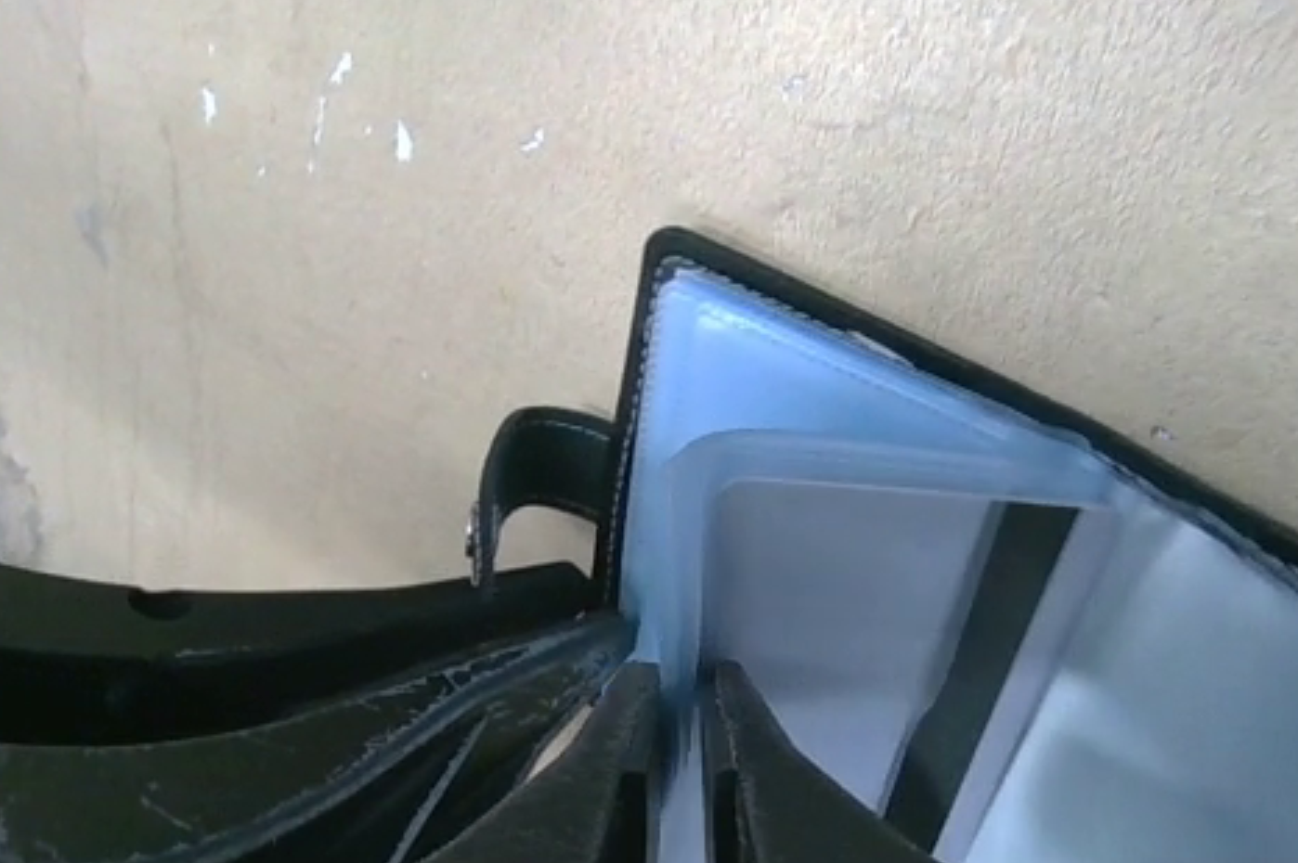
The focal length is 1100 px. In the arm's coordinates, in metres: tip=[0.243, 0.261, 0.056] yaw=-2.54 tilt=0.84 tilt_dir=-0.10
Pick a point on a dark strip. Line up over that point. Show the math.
Dark strip: at (1034, 530)
Spot straight below the gripper: (768, 633)
Gap right in the picture ≈ 0.034 m
Gap up in the picture ≈ 0.021 m
Picture right, in the arm's axes = (cos(yaw), sin(yaw)) = (cos(-2.54), sin(-2.54)) = (-0.824, -0.566)
Picture up, in the arm's axes = (-sin(yaw), cos(yaw)) = (0.566, -0.824)
Move = gap right * picture right + gap up * picture up = 0.034 * (-0.824, -0.566) + 0.021 * (0.566, -0.824) = (-0.016, -0.037) m
Target = tip + move = (0.243, 0.261) + (-0.016, -0.037) = (0.227, 0.224) m
Distance to move = sqrt((-0.016)^2 + (-0.037)^2) = 0.040 m
Lined up to begin with (within 0.02 m)? 0.040 >= 0.02, so no
